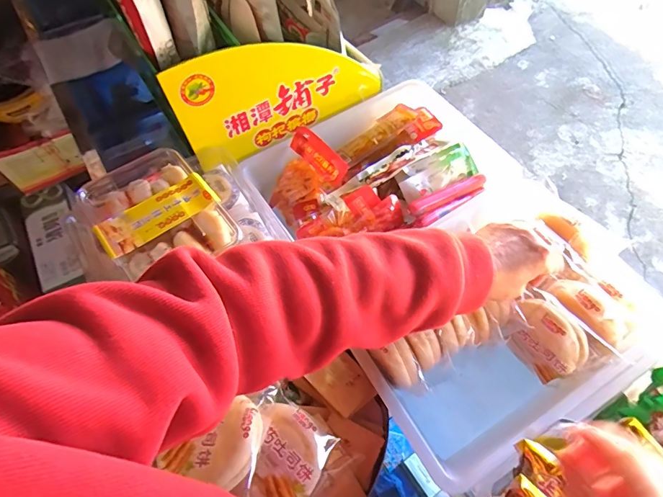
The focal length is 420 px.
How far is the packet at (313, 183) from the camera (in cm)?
59.2
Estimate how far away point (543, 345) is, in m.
0.43
